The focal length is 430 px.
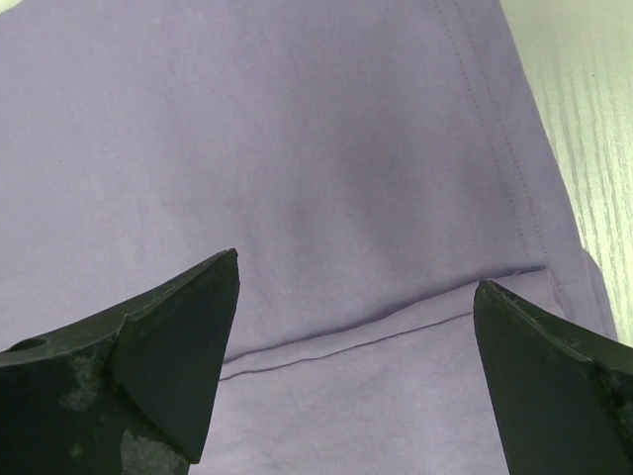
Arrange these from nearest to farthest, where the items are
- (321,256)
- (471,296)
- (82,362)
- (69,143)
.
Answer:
(82,362), (471,296), (321,256), (69,143)

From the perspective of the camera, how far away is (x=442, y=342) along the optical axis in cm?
19.3

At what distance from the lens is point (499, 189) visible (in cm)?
17.0

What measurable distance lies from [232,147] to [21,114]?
0.123 m

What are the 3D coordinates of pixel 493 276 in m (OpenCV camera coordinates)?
(0.077, 0.017, 0.178)

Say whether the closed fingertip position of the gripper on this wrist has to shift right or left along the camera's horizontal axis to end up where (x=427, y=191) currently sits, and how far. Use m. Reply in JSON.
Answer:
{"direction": "right", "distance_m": 0.036}

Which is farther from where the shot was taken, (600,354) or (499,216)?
(499,216)

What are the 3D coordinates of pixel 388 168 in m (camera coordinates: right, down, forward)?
(0.032, -0.030, 0.184)

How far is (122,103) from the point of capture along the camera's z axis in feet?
0.721

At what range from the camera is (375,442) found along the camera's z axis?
217mm

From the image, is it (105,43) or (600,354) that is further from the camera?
(105,43)

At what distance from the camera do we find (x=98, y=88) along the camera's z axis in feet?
0.728

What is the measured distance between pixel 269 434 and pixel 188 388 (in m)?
0.141

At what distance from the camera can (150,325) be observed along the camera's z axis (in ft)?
0.323

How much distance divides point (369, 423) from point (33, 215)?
0.217 m

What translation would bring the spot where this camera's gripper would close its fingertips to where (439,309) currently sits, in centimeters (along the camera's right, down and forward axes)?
(4.4, 1.5, 4.0)

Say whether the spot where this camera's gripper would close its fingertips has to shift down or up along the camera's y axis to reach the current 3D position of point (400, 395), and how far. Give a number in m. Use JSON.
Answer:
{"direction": "down", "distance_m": 0.060}

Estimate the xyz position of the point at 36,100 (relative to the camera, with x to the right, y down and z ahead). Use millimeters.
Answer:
(-144, -71, 236)

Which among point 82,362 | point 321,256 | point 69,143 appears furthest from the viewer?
point 69,143

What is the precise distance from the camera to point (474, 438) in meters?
0.199

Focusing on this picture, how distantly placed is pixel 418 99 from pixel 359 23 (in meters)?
0.040

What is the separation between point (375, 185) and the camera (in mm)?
188

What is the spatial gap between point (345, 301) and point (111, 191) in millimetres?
135

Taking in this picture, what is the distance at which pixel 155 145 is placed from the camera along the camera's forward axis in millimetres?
219

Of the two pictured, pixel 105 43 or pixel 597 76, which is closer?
pixel 597 76

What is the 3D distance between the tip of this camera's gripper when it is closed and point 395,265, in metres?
0.050

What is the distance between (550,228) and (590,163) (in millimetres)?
29
